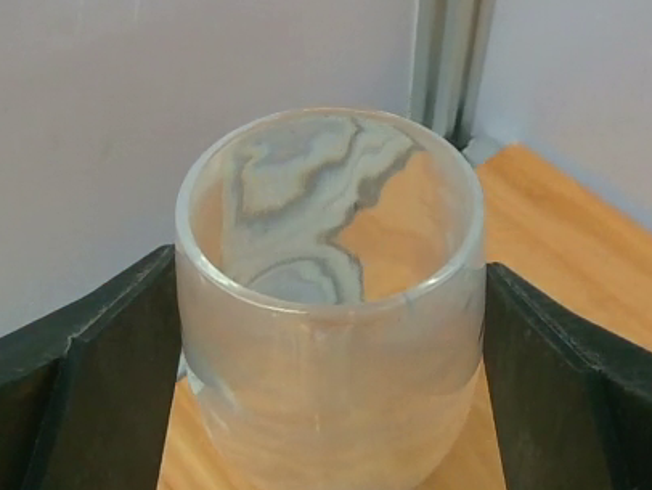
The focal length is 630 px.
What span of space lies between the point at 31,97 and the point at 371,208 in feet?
0.493

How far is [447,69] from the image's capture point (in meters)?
0.376

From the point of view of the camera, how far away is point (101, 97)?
0.827 ft

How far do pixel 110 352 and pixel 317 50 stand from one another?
0.809ft

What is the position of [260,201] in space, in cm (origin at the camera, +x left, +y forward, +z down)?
(1.6, 15.1, -1.1)

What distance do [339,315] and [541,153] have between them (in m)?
0.304

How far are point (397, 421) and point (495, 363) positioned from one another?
0.082 feet

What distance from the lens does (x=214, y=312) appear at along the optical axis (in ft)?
0.391

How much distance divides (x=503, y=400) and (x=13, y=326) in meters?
0.248

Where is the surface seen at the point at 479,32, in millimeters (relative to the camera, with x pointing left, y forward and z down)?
(-90, 359, -125)

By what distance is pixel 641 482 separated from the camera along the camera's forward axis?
71mm

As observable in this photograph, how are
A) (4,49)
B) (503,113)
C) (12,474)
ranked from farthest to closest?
(503,113)
(4,49)
(12,474)

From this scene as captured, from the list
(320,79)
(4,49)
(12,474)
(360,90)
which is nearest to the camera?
(12,474)

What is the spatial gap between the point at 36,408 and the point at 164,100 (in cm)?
21.6

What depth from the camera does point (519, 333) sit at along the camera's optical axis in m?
0.119

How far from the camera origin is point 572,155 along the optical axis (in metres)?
0.361

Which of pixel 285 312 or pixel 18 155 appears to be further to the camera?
pixel 18 155

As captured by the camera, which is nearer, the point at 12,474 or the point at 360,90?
the point at 12,474

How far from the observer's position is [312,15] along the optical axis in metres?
0.296

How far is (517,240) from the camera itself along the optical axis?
0.344 meters

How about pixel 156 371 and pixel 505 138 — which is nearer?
pixel 156 371

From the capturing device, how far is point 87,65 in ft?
0.782

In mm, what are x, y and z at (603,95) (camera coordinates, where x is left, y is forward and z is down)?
(-146, 321, -79)
